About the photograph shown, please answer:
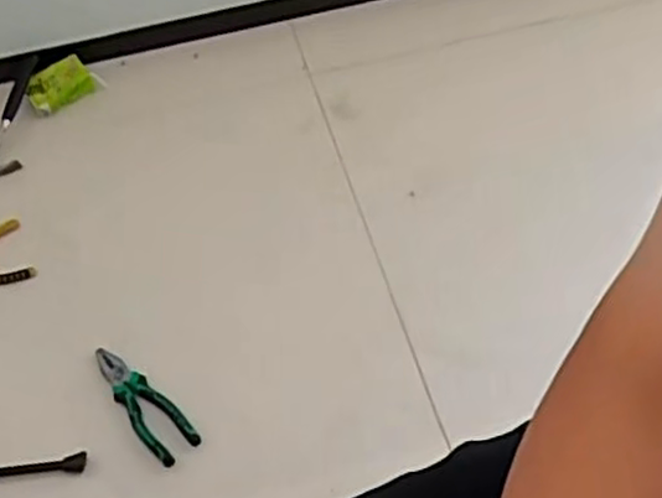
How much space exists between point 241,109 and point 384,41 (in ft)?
0.897

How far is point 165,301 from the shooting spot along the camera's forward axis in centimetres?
112.5

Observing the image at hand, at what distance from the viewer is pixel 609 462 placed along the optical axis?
1.157 ft

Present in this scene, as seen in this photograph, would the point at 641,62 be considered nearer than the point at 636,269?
No

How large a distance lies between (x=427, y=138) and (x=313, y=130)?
0.574ft

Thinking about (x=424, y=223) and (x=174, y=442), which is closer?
(x=174, y=442)

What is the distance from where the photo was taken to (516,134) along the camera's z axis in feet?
4.237

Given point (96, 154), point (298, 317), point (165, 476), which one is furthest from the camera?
point (96, 154)

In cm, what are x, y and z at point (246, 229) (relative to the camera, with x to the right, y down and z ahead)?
(-12.1, -2.7, 118.5)

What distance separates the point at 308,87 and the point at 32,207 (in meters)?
0.456

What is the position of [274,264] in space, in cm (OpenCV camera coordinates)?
(-7.9, 2.1, 116.5)

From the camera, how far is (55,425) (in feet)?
3.387

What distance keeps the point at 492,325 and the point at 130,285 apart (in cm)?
51.8

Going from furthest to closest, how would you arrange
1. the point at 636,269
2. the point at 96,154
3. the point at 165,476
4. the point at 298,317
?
the point at 96,154
the point at 298,317
the point at 165,476
the point at 636,269

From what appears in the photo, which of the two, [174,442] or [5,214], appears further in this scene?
[5,214]

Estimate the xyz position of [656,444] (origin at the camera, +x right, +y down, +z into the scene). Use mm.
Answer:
(130, 78, 347)

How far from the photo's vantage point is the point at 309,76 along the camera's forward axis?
1315 millimetres

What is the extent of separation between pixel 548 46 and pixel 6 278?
34.71 inches

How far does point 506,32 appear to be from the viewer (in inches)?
52.32

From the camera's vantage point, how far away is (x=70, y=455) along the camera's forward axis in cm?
102.1

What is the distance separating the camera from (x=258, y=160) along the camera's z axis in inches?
48.13

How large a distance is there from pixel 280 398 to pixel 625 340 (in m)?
0.760

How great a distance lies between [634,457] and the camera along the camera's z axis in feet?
1.151
